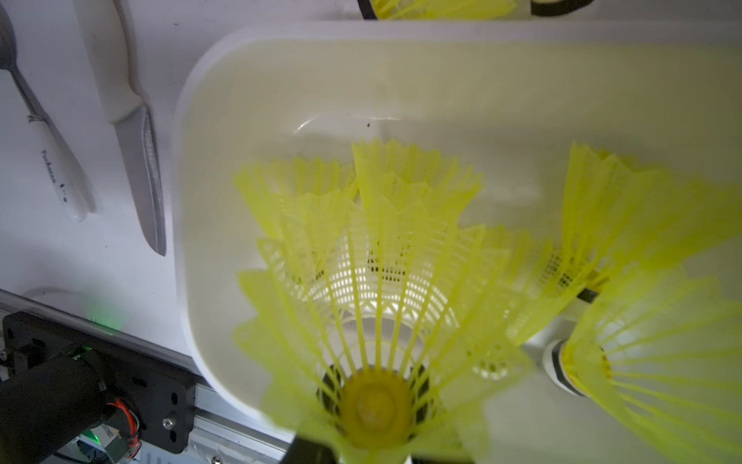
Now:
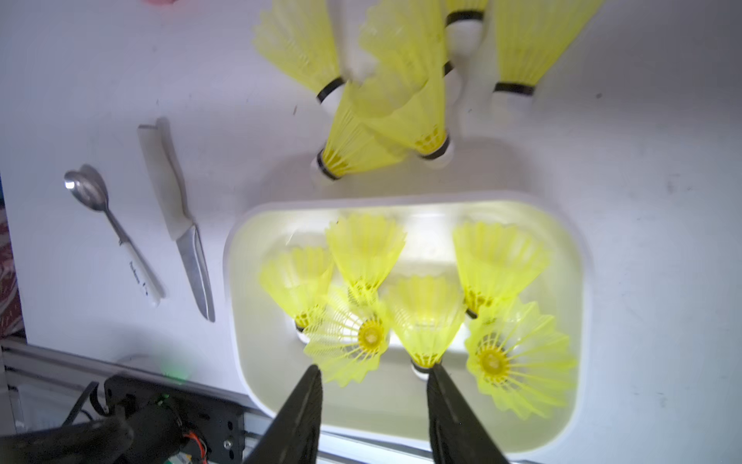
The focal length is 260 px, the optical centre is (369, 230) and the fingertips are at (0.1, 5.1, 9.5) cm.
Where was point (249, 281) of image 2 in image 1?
[217, 182]
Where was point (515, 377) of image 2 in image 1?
[638, 396]
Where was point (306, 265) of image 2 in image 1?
[312, 182]
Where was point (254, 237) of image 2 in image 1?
[232, 106]
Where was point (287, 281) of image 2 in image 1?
[280, 197]
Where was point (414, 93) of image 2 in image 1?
out of view
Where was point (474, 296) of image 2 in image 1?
[578, 263]
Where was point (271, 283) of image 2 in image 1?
[256, 193]
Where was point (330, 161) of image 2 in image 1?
[378, 2]
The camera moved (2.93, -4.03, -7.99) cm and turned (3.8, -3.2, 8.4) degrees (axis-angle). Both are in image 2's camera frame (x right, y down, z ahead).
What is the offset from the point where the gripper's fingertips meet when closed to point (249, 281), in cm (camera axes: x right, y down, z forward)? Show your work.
Match in image 1: (217, 182)
Lens distortion: small, but non-square pixels can throw off triangulation
Estimated depth ~ 20.3 cm
Right of the camera ~ -9.4 cm
Down from the camera ~ 3.7 cm
Offset = (right, down, depth) - fingertips = (-9.4, 3.7, 20.3) - (0.1, 5.1, 9.5) = (-9.5, -1.4, 10.8) cm
Between the fingers? no
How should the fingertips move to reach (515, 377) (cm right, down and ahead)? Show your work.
Match in image 1: (638, 396)
Lens distortion: small
Corrected for the turn = (638, 396) rotated by (-3.8, 3.2, -8.4) degrees = (709, 386)
Parallax in x = 709 - 515 = 194 px
Pixels from centre = 709 - 369 = 340 px
Depth = (focal length * move right - pixels from centre * move ahead) / parallax = (260 * 2.93 - 340 * (-7.99)) / 194 = (761.8 - (-2716.6)) / 194 = 3478.4 / 194 = 17.9 cm
Right of the camera ~ 10.1 cm
Down from the camera ~ 9.5 cm
Offset = (right, down, depth) - fingertips = (10.1, 9.5, 17.9) - (0.1, 5.1, 9.5) = (10.0, 4.4, 8.4) cm
Between the fingers? no
